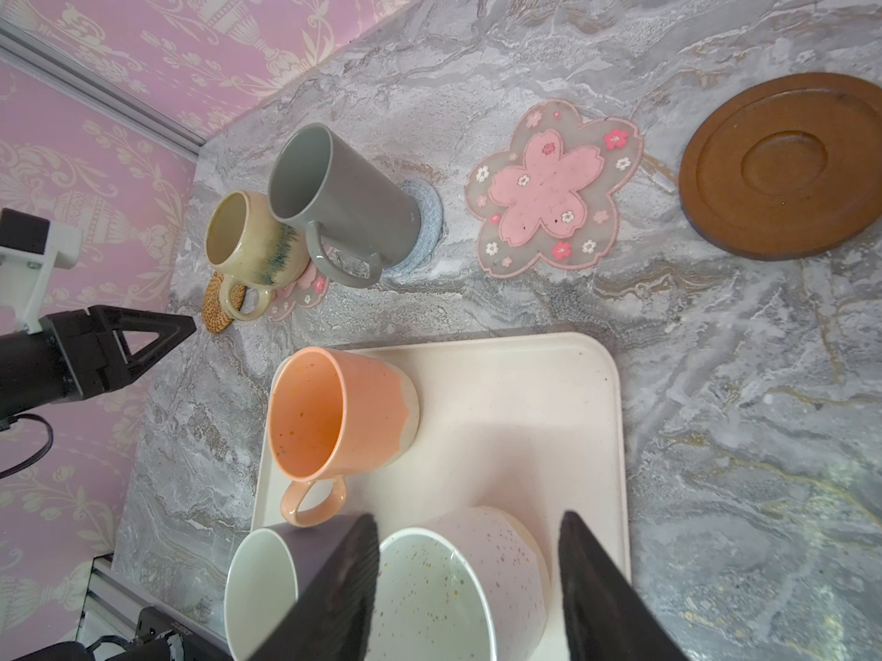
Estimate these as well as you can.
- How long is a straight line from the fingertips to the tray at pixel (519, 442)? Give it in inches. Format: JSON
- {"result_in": 7.6}
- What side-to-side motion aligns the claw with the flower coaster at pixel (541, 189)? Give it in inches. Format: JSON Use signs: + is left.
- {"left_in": -2.7}
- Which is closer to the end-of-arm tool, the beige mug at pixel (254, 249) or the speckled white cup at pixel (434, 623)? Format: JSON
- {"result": "speckled white cup"}
